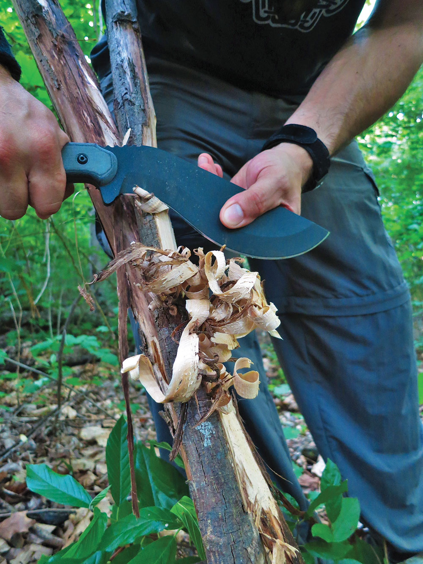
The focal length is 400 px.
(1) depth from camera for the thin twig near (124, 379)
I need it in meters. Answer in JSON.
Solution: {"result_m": 0.352}
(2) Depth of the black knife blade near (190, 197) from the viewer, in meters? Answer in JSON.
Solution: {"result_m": 0.377}
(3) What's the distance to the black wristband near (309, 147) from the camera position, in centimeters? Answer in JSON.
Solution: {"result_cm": 43.5}
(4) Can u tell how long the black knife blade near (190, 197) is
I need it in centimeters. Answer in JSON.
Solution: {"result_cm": 24.8}
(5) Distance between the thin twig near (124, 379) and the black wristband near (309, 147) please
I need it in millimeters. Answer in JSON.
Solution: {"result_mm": 304}
